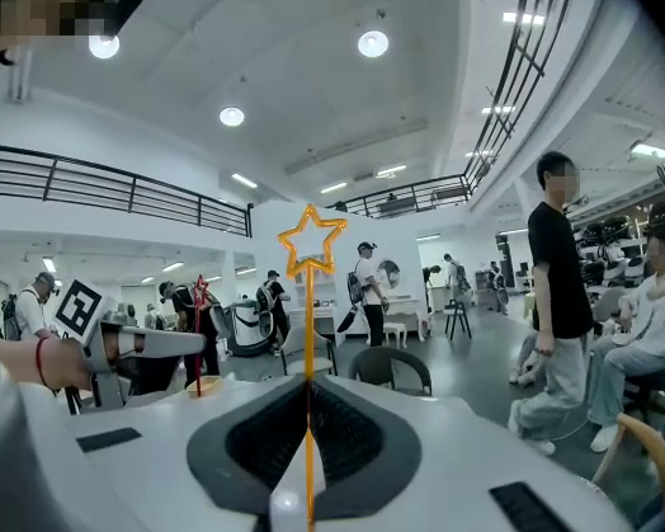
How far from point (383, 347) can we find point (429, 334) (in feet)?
8.763

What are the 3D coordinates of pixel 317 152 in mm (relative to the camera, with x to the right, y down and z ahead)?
(-457, -4139, 6496)

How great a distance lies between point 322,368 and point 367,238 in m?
2.857

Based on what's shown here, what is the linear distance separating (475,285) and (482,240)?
1309mm

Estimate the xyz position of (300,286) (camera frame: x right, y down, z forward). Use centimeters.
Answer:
(-70.7, 44.5, 413.0)

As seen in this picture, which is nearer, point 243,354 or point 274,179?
point 243,354

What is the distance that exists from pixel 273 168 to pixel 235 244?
13.501ft

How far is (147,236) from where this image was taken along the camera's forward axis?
254.2 centimetres

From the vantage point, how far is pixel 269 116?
14.737 ft

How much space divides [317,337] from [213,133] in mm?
6099

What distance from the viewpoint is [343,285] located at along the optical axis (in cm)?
389.7

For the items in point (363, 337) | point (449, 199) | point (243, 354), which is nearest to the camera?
point (243, 354)

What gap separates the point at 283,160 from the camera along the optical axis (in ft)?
21.324

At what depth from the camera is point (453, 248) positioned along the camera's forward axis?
5.345 m

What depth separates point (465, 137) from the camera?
18.308ft

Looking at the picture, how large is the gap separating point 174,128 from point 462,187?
783.0 cm

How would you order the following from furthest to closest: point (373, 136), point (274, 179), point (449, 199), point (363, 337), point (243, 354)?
point (274, 179) > point (373, 136) > point (449, 199) > point (363, 337) > point (243, 354)

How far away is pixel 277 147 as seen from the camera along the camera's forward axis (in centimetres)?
579.9

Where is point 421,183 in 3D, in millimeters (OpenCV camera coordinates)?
(2552, -2338, 5079)

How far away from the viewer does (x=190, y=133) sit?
3808 millimetres

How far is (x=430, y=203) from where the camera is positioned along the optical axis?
537.1 cm

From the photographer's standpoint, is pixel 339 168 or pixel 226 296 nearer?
pixel 226 296

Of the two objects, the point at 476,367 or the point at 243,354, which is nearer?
the point at 476,367
